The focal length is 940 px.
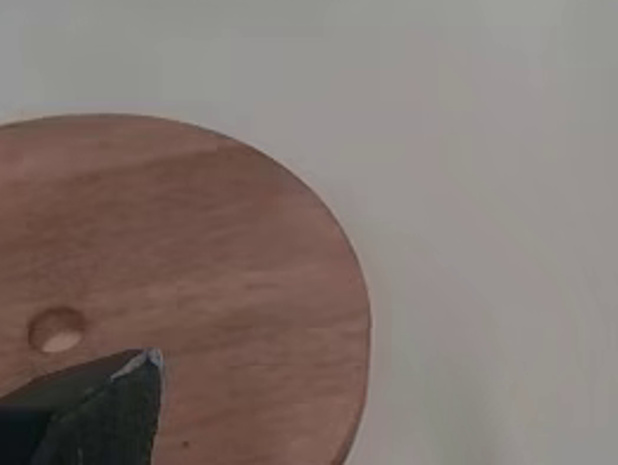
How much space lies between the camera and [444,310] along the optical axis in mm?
227

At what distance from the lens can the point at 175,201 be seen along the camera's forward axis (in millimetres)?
236

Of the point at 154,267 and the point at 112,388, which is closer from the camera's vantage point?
the point at 112,388

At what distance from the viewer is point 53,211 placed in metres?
0.237

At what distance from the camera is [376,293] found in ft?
0.758

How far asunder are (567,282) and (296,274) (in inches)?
2.71

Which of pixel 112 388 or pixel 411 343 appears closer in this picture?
pixel 112 388

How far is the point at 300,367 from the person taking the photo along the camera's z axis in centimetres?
20.4

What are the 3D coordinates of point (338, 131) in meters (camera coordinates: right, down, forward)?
(0.009, -0.029, 0.268)

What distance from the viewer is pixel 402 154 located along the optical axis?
0.260 meters

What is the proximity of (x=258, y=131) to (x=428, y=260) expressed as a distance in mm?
66

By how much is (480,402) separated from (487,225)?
0.052m

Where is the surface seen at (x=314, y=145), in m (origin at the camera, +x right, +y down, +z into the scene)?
(0.002, -0.024, 0.265)

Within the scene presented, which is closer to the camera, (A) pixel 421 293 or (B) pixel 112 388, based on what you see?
(B) pixel 112 388

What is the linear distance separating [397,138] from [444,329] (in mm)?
65

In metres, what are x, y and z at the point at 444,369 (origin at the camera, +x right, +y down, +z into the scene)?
(0.032, 0.032, 0.217)

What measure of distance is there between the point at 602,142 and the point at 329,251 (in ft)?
0.301

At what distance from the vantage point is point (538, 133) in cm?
26.3

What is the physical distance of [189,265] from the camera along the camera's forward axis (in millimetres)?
224

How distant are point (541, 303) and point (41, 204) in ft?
0.415

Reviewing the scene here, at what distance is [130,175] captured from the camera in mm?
243
